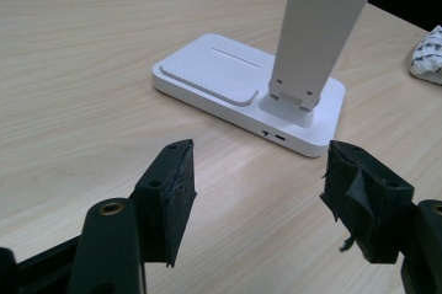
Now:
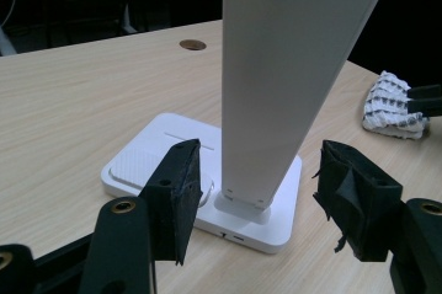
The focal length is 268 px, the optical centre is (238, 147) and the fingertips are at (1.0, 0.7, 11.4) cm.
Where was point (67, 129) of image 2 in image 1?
[119, 39]
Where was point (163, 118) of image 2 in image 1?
[209, 37]
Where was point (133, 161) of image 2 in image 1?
[183, 63]
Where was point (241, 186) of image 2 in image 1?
[292, 80]
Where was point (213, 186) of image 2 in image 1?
[257, 93]
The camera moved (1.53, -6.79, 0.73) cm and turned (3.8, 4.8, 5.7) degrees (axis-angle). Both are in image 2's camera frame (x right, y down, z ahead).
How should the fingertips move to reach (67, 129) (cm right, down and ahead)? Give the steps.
In image 1: (119, 39)
Lens distortion: small
Without the rotation = (119, 39) rotated by (-3.8, -4.8, -5.7) degrees = (85, 69)
Shift in y = 69 − 129 = -60 px
Pixels from centre = 69 − 147 = -78 px
Depth = (focal length × move down − pixels from centre × move ahead) ÷ shift = (268 × (-6.79) − (-78) × 0.73) ÷ (-60) = (-1819.72 − (-56.94)) ÷ (-60) = -1762.78 ÷ (-60) = 29.4 cm
Right of the camera ≈ -19.1 cm
Down from the camera ≈ -2.0 cm
Offset = (right, down, depth) − fingertips = (-19.1, -2.0, 29.4) − (1.0, 0.7, 11.4) = (-20.1, -2.7, 18.0) cm
If I closed now, would that point be between the fingertips? no
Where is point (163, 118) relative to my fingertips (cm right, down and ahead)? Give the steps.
In image 1: (209, 37)
Lens distortion: small
Without the rotation = (209, 37) rotated by (-3.8, -4.8, -5.7) degrees = (177, 60)
Shift in y = 60 − 118 = -58 px
Pixels from centre = 60 − 147 = -87 px
Depth = (focal length × move down − pixels from centre × move ahead) ÷ shift = (268 × (-6.79) − (-87) × 0.73) ÷ (-58) = (-1819.72 − (-63.51)) ÷ (-58) = -1756.21 ÷ (-58) = 30.3 cm
Right of the camera = (x − centre x) × depth ÷ focal length = (163 − 238) × 30.3 ÷ 268 = -8.5 cm
Down from the camera = (y − centre y) × depth ÷ focal length = (118 − 147) × 30.3 ÷ 268 = -3.3 cm
Offset = (right, down, depth) − fingertips = (-8.5, -3.3, 30.3) − (1.0, 0.7, 11.4) = (-9.5, -4.0, 18.9) cm
If I closed now, would that point be between the fingertips? no
